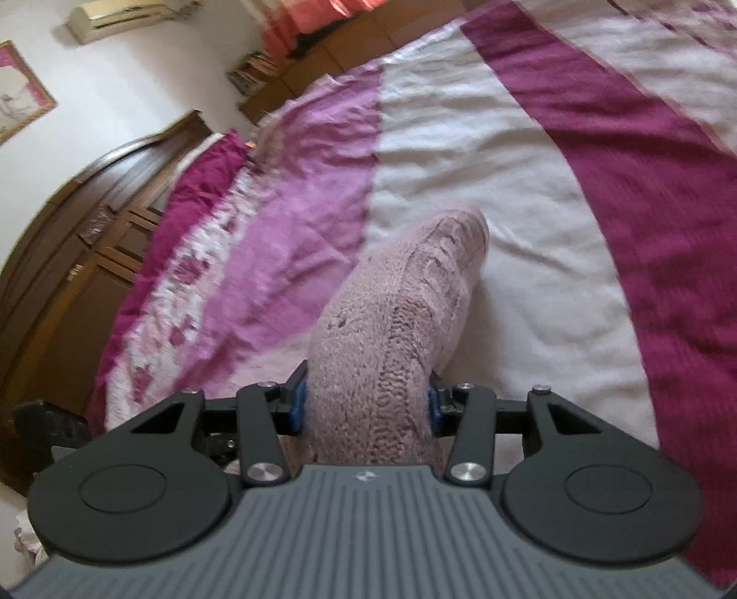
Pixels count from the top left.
Input: Is it the case that the surface at <477, 30> lies farther from the camera than the surface at <584, 293>? Reply YES or NO.
Output: YES
Input: how far away is the surface at <295, 245> from the camera in this shot
Output: 61.0 cm
Input: How far is the surface at <213, 151> from me, looking through this camera?
Output: 124.1 cm
Input: I'd like the distance from the camera to the surface at <239, 30>.
Output: 202.0 cm
Input: How far is the surface at <455, 504> from me, looking through this camera?
Output: 4.7 cm
Input: How far off is the surface at <301, 209> from whoever took this picture?
Output: 70.5 cm
Input: Find the real distance, not the image one, between the surface at <477, 30> and the surface at <239, 30>.
Output: 229.0 cm
